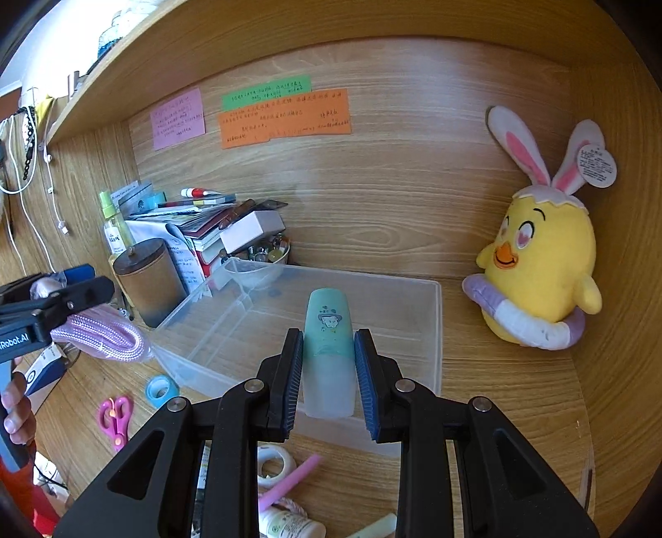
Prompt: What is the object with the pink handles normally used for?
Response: It is a pair of scissors, used for cutting things such as paper.

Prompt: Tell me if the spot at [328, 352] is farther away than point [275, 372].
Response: Yes.

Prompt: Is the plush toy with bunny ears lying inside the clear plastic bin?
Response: No

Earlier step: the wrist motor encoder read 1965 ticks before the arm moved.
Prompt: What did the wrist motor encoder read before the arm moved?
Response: 1965 ticks

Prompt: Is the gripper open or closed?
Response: Open

